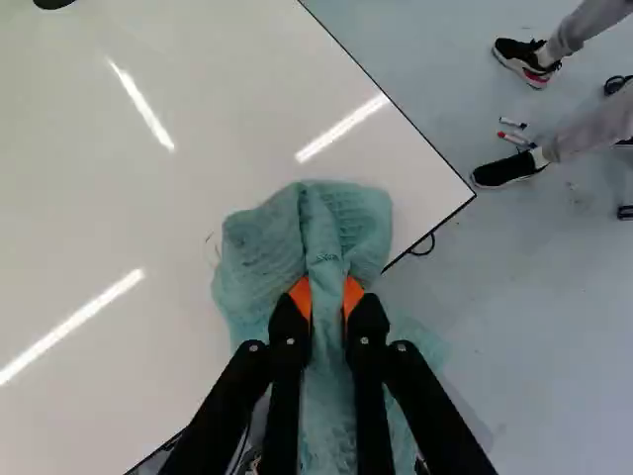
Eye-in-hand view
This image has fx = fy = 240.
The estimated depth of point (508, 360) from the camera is 94.9 cm.
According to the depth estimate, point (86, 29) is 24.7 cm from the camera.
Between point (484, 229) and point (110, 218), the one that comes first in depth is point (110, 218).
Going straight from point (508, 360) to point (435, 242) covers 55.8 cm.
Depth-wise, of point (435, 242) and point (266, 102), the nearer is point (266, 102).
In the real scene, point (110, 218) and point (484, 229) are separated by 118.4 cm, point to point.
